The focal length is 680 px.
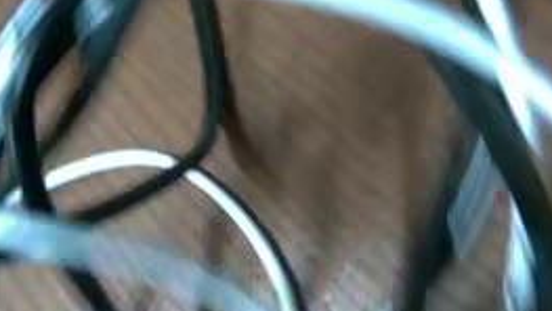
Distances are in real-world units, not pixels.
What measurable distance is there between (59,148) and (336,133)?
0.261ft

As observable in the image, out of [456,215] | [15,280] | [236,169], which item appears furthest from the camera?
[15,280]

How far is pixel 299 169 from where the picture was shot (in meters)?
0.150

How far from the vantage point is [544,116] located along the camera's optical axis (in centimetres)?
13.0

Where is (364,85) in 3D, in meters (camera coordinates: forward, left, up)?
(0.149, -0.018, 0.014)

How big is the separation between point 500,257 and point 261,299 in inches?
1.94

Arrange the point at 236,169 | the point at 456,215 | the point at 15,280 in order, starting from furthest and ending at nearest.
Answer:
the point at 15,280
the point at 236,169
the point at 456,215

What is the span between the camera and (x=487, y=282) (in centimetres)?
12.7

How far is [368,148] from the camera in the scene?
14.4 centimetres

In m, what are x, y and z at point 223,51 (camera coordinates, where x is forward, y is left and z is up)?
(0.167, 0.013, 0.025)

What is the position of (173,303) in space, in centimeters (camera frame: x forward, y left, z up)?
(15.4, 2.4, -3.4)

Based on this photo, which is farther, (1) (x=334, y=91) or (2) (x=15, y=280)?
(2) (x=15, y=280)

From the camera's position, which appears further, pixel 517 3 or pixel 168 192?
pixel 168 192

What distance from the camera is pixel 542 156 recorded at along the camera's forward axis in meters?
0.129

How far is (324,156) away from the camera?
5.83 inches

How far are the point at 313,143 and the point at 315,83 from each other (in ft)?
0.046

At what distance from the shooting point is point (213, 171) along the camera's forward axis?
0.159 m

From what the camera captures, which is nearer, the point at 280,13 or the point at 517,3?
the point at 517,3

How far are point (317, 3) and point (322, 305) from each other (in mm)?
68

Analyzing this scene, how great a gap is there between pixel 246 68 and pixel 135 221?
0.150ft

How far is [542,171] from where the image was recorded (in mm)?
128

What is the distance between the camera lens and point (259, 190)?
0.153 metres
